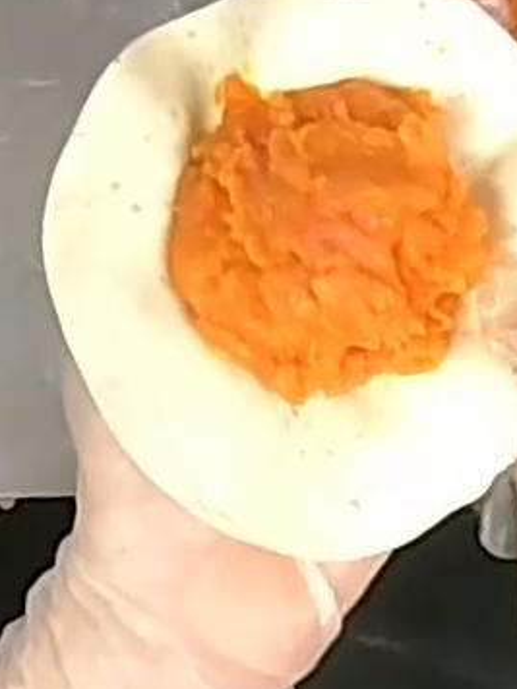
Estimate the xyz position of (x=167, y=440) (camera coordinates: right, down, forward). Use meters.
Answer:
(-0.019, 0.020, 0.272)

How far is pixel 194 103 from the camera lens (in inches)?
11.39

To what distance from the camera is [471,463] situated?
0.930 feet

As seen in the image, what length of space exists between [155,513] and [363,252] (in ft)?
0.231

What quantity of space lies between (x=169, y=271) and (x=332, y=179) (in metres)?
0.042

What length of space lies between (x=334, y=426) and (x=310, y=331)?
0.028 metres

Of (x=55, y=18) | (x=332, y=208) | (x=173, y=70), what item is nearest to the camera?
(x=332, y=208)

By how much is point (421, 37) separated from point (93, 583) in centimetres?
13.8

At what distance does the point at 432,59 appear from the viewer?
0.273m

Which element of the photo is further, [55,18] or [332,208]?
[55,18]

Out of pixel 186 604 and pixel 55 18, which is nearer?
pixel 186 604

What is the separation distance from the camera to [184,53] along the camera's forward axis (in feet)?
0.954

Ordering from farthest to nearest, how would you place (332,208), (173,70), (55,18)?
(55,18), (173,70), (332,208)

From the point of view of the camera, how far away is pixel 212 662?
0.278 metres

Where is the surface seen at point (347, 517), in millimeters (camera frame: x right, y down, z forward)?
(19, 37, 282)

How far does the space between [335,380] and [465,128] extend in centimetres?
6.3

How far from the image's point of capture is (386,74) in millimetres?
276

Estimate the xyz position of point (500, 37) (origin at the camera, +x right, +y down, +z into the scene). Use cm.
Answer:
(5.2, -6.6, 27.0)

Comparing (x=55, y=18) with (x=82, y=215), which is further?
(x=55, y=18)

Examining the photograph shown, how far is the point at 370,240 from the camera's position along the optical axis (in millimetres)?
260

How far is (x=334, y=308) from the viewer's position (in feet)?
0.859

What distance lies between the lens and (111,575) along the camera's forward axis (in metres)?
0.277

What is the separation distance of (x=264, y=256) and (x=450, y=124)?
5.5 cm
